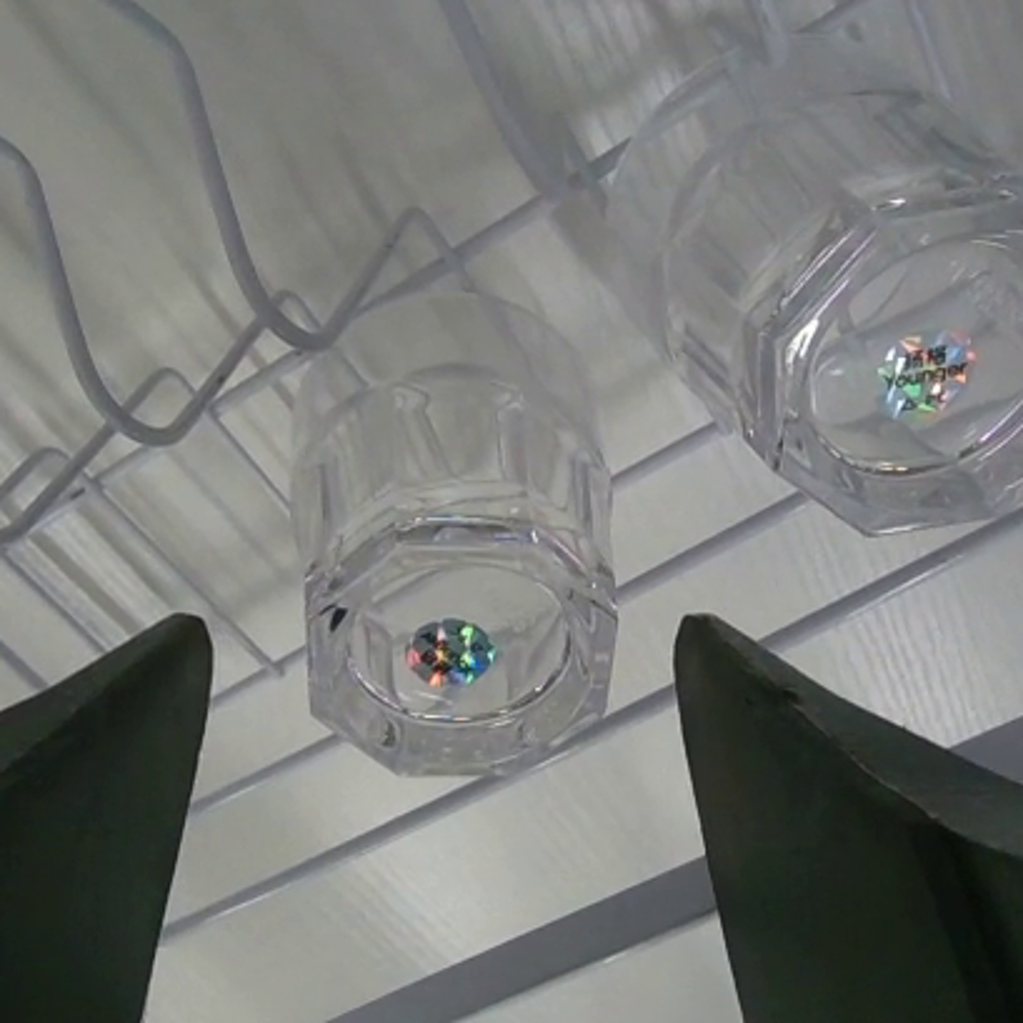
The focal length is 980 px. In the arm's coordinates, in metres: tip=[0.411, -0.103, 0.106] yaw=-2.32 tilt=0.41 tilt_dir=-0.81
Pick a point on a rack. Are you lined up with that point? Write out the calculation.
Rack: pixel (51, 481)
Where the gripper would land: (440, 629)
Gap right in the picture ≈ -0.093 m
Gap up in the picture ≈ -0.018 m, after correcting for the viewing angle (in raw pixels, the point is above the landing spot)
Picture right, in the arm's axes = (cos(yaw), sin(yaw)) = (cos(-2.32), sin(-2.32)) = (-0.681, -0.732)
Picture up, in the arm's axes = (-sin(yaw), cos(yaw)) = (0.732, -0.681)
Move = gap right × picture right + gap up × picture up = -0.093 × (-0.681, -0.732) + (-0.018) × (0.732, -0.681) = (0.050, 0.080) m
New position = tip + move = (0.411, -0.103) + (0.050, 0.080) = (0.461, -0.023) m
Length of the move = √(0.050² + 0.080²) = 0.094 m
Lined up (within 0.02 m)? 0.094 ≥ 0.02, so no
